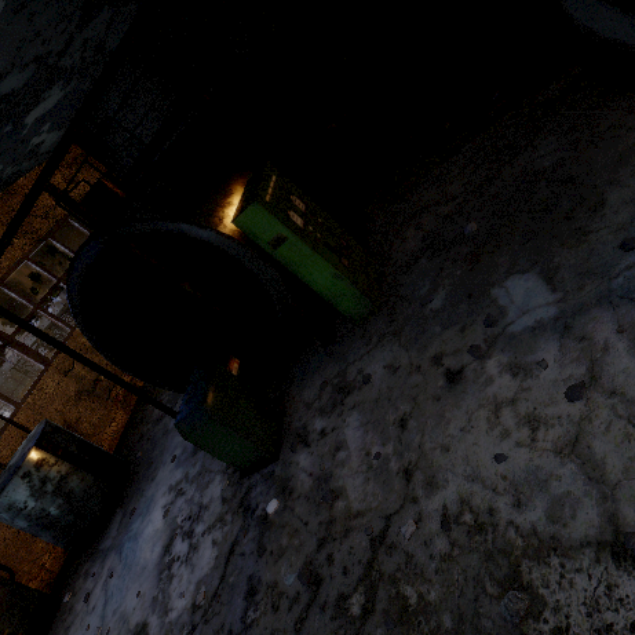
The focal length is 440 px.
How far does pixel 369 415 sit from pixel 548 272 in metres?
2.50

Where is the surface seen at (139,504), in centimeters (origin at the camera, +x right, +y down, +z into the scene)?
(-349, 358, 872)

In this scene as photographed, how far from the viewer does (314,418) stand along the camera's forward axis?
20.4 ft

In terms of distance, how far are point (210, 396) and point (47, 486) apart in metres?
5.28

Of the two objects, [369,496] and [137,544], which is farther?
[137,544]

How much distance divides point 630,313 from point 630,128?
249cm

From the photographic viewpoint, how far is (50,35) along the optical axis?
8074 mm

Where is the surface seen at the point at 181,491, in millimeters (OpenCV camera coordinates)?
(-2385, 2929, 7761)

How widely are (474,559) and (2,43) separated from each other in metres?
9.87

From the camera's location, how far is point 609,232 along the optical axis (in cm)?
446

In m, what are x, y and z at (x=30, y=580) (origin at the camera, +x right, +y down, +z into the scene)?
(-6.01, 5.41, 9.31)

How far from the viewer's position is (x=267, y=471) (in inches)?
248

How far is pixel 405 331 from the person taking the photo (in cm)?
584

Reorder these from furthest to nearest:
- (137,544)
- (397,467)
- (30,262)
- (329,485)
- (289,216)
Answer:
(30,262) > (137,544) > (289,216) > (329,485) > (397,467)

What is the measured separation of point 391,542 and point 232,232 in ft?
12.9

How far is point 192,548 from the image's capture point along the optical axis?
6.57 m

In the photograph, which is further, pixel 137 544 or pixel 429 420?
pixel 137 544

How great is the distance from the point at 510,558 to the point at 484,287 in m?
2.76

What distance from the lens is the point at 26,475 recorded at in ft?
27.8

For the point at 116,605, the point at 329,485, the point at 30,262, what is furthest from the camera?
the point at 30,262

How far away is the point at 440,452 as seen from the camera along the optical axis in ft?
14.7

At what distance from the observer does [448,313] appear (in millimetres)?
5457

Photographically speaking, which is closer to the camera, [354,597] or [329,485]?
[354,597]
